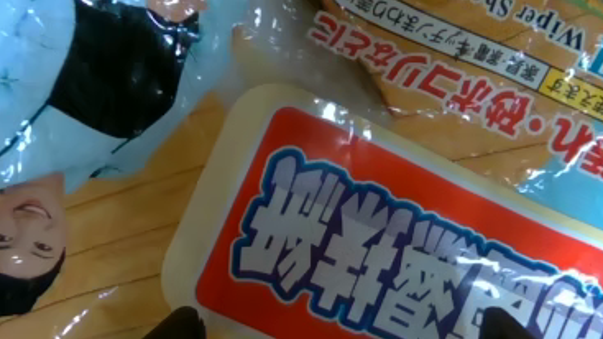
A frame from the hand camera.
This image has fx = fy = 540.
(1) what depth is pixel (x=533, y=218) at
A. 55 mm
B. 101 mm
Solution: B. 101 mm
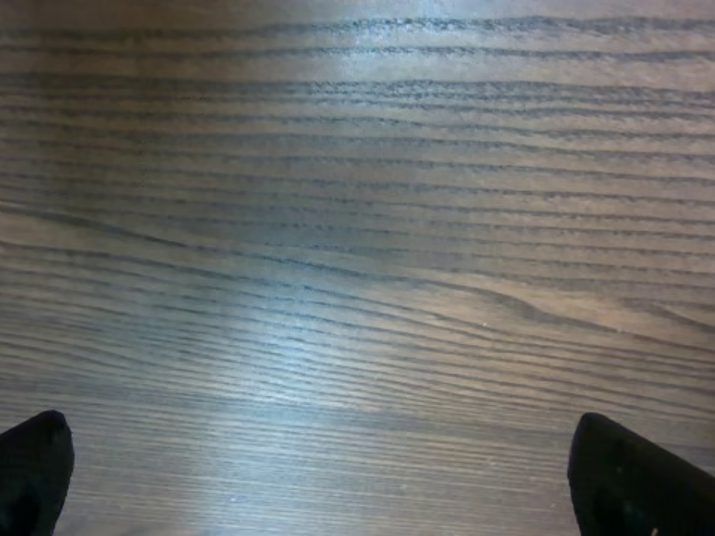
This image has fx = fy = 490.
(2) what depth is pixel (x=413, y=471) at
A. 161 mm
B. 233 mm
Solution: B. 233 mm
